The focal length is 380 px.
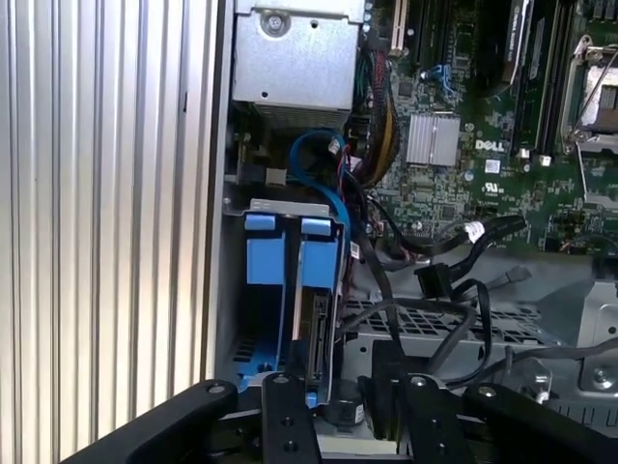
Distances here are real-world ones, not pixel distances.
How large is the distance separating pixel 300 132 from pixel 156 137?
0.541ft

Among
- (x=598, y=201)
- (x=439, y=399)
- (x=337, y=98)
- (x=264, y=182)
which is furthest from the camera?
(x=598, y=201)

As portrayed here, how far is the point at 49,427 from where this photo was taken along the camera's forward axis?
0.396 metres

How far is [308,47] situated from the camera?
0.635 feet

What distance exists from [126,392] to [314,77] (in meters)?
0.371

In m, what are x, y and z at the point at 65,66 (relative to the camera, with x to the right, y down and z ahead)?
(-0.229, -0.159, 0.353)

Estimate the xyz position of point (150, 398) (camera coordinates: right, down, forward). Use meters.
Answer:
(-0.167, 0.170, 0.397)

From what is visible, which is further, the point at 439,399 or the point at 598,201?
the point at 598,201

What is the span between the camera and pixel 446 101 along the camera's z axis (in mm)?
334

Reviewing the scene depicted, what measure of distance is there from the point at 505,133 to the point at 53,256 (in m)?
0.443

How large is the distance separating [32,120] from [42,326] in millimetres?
202

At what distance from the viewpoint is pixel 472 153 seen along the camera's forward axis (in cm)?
34.1

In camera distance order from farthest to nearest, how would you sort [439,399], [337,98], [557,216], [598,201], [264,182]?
1. [557,216]
2. [598,201]
3. [264,182]
4. [337,98]
5. [439,399]

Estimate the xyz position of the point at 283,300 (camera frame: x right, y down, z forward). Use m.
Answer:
(-0.018, 0.042, 0.255)

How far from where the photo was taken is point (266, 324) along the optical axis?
345 millimetres

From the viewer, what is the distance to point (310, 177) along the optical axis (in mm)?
275

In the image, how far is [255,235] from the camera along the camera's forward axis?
216 millimetres

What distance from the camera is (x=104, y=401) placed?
0.395 meters

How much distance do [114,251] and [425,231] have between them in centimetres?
30.1

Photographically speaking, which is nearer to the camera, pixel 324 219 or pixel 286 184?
pixel 324 219

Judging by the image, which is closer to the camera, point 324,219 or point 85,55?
point 324,219

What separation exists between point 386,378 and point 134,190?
0.329 meters

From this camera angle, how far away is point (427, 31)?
32.6cm
